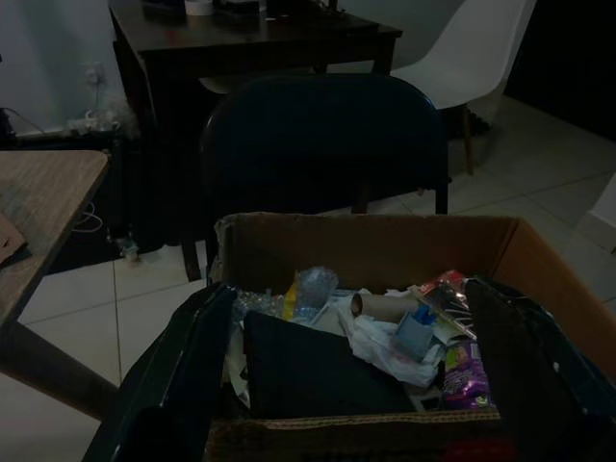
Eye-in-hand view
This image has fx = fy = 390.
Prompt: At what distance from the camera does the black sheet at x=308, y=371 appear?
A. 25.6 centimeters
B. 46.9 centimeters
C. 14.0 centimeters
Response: B

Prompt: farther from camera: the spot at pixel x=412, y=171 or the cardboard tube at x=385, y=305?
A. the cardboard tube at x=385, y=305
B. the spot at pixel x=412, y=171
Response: B

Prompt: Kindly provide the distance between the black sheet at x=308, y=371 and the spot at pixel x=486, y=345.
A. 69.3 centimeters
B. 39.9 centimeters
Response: B

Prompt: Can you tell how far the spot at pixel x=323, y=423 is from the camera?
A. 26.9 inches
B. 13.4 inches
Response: B

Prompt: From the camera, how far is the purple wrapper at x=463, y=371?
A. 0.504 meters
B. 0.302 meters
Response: A

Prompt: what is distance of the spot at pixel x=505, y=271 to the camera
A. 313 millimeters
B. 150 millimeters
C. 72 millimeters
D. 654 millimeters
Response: D

